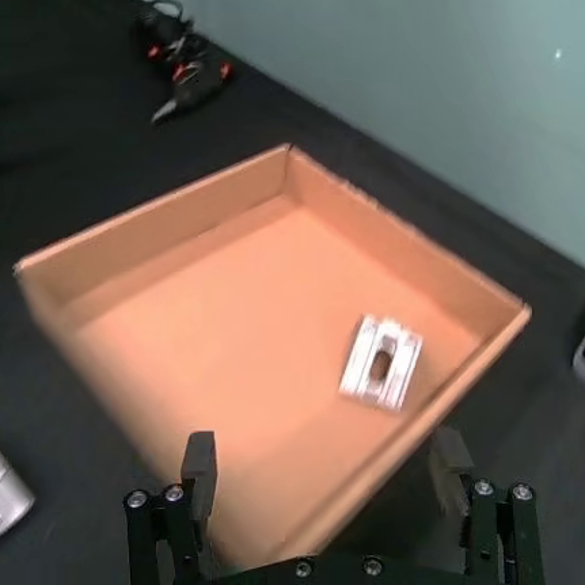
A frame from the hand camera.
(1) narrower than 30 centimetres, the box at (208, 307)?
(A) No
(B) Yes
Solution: (B)
